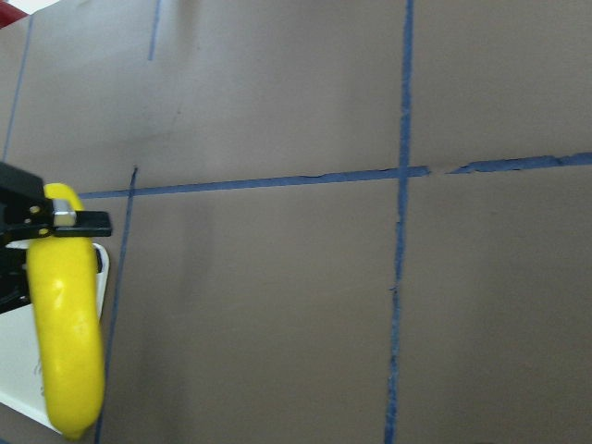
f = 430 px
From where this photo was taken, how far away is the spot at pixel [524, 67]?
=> 37.3 centimeters
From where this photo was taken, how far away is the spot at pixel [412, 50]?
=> 43.0 centimeters
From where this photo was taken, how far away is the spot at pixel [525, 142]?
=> 36.3 centimeters
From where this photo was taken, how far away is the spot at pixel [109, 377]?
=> 58.0 centimeters
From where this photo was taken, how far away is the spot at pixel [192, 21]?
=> 61.5 centimeters
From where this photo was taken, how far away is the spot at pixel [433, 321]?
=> 37.7 centimeters
